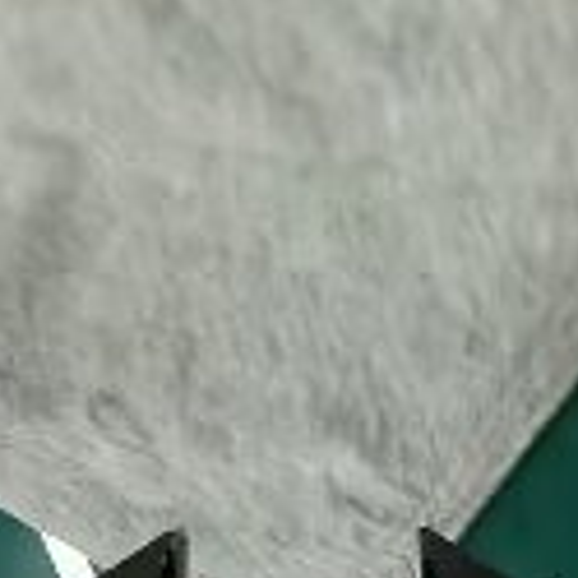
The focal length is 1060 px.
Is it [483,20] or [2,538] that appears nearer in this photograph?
[483,20]

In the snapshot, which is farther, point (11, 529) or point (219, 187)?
point (11, 529)

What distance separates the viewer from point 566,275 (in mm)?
212

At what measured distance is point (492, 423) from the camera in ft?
0.768

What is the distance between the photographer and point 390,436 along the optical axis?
0.247 meters

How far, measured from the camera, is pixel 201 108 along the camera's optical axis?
0.235m

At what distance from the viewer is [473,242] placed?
0.218m

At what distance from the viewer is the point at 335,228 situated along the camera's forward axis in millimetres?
231

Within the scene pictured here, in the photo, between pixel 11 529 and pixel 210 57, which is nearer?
pixel 210 57

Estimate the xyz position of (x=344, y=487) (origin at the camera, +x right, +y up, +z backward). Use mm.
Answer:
(14, -49, -260)

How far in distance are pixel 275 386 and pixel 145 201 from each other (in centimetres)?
5.4

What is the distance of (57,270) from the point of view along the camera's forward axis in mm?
273

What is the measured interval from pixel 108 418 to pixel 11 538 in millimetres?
97

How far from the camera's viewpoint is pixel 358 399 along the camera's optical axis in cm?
24.7

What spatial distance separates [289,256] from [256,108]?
3.3cm

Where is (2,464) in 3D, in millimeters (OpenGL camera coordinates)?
(-88, -54, -319)

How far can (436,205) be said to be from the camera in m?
0.218

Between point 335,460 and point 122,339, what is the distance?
0.064m

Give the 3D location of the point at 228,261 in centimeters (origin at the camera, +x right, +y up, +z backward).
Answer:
(-1.4, 0.6, -24.8)

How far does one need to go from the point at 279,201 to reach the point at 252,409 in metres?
0.057
